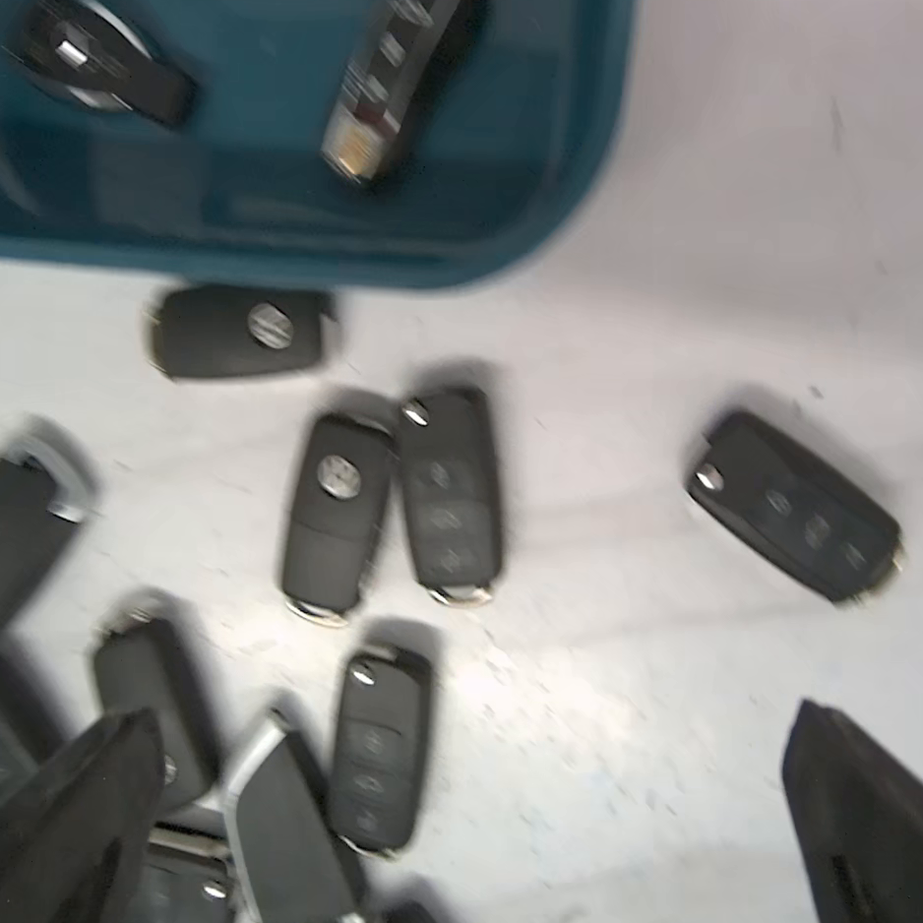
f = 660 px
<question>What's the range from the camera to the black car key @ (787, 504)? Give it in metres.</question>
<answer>Roughly 0.205 m from the viewpoint.</answer>
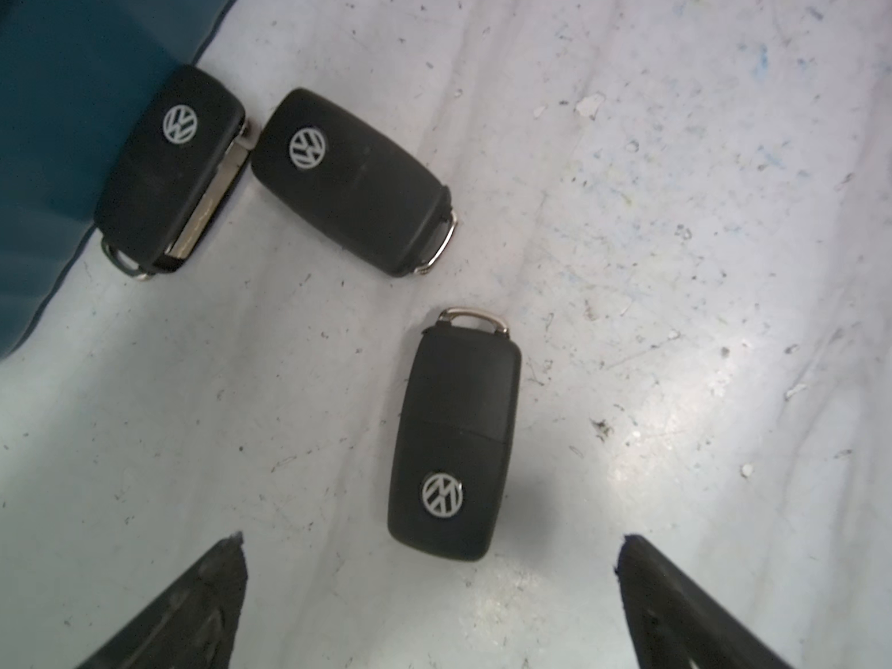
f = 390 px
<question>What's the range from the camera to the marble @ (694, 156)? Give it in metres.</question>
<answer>Roughly 0.115 m from the viewpoint.</answer>
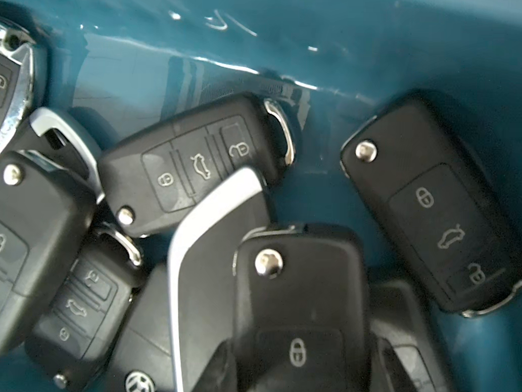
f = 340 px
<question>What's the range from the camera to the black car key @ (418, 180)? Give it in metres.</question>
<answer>Roughly 0.101 m from the viewpoint.</answer>
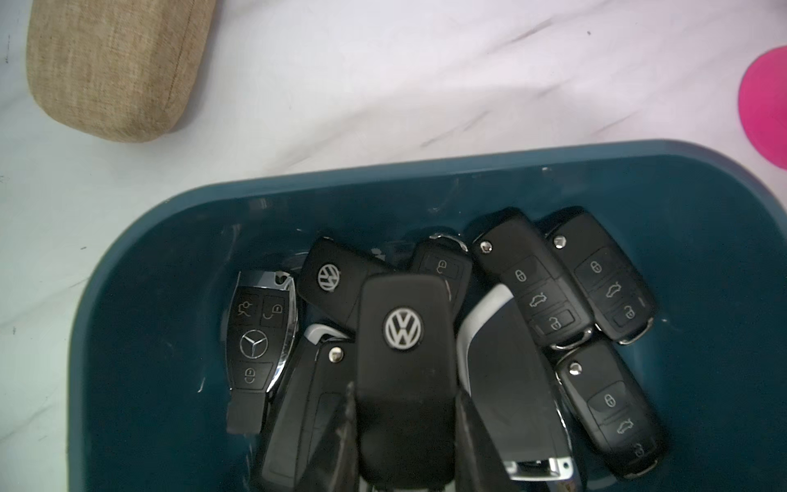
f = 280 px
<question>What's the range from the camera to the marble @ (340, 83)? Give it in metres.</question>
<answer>Roughly 0.152 m from the viewpoint.</answer>
